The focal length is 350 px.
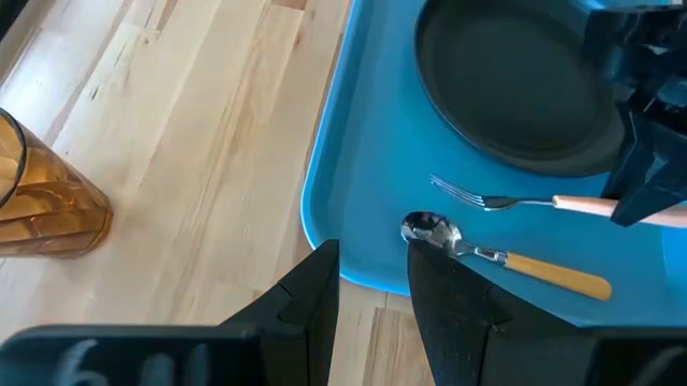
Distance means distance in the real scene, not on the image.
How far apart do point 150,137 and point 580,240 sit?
413 mm

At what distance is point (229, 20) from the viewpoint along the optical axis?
373 mm

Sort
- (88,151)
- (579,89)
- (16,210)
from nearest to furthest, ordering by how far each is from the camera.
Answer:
(16,210)
(88,151)
(579,89)

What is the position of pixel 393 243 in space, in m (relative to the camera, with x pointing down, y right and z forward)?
(0.042, 0.042, 0.307)

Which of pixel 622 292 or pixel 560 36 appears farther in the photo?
pixel 560 36

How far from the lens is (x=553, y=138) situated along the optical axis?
35.0cm

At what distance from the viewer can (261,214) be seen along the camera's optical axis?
30.8cm

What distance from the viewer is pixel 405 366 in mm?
278

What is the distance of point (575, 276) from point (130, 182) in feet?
1.325

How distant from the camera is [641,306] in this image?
307 millimetres

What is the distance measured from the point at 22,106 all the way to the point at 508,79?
0.481 m

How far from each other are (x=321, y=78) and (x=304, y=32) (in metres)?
0.062

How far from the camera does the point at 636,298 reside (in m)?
0.309

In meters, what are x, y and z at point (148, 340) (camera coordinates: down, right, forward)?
(0.015, -0.020, 0.035)

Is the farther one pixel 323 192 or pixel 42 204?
pixel 323 192

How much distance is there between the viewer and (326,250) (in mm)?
95

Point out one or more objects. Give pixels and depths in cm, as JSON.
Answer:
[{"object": "tray floor", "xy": [354, 161], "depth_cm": 32.9}, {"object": "plate", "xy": [505, 97], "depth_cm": 36.3}, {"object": "fork", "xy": [505, 201], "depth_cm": 32.7}]

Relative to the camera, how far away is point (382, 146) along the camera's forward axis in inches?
13.28
